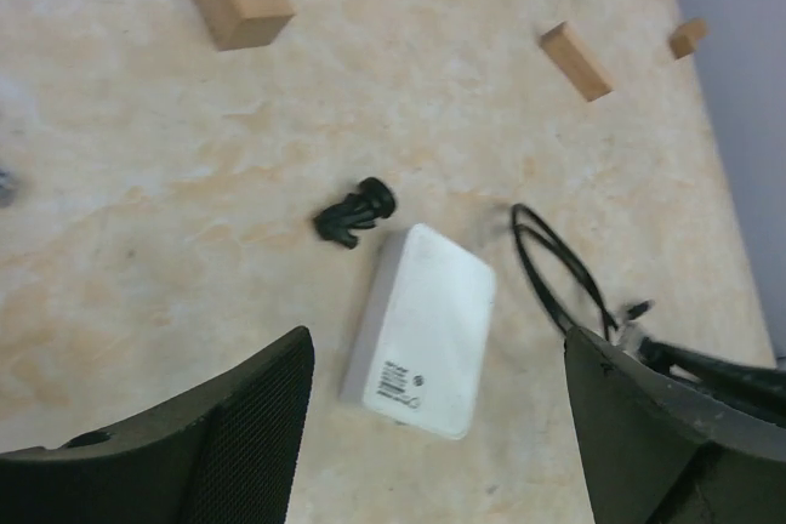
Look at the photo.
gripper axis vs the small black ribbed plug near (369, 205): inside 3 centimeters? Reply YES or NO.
NO
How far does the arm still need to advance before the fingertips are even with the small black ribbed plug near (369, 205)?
12.1 centimeters along the approach axis.
